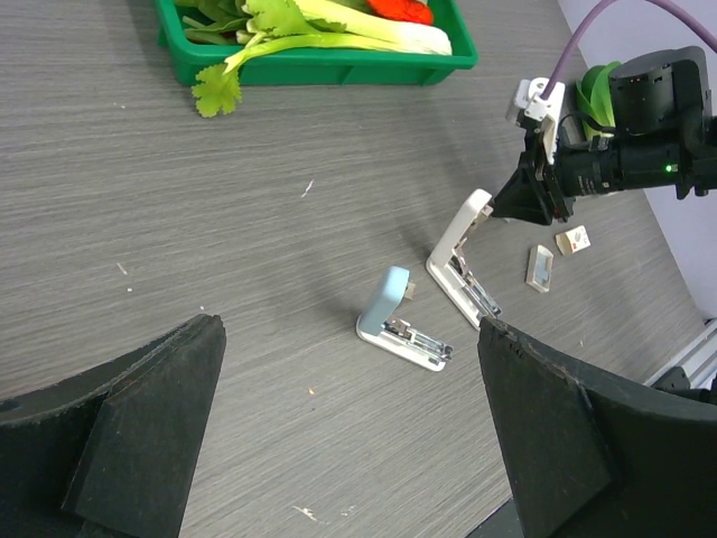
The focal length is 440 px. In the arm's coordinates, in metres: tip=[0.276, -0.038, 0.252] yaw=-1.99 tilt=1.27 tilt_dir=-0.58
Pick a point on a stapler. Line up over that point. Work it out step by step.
Stapler: pixel (379, 327)
Going straight down, the gripper lands at: (212, 387)
Offset right in the picture ≈ 0.130 m
Offset up in the picture ≈ 0.053 m
Picture right, in the arm's axes = (cos(yaw), sin(yaw)) = (cos(-1.99), sin(-1.99)) = (-0.407, -0.913)
Picture up, in the arm's axes = (-sin(yaw), cos(yaw)) = (0.913, -0.407)
Move = offset right × picture right + offset up × picture up = 0.130 × (-0.407, -0.913) + 0.053 × (0.913, -0.407) = (-0.005, -0.140) m
New position = tip + move = (0.276, -0.038) + (-0.005, -0.140) = (0.271, -0.178) m
Distance to move = √((-0.005)² + (-0.140)²) = 0.140 m
Lined up before moving (within 0.02 m)? 0.140 ≥ 0.02, so no
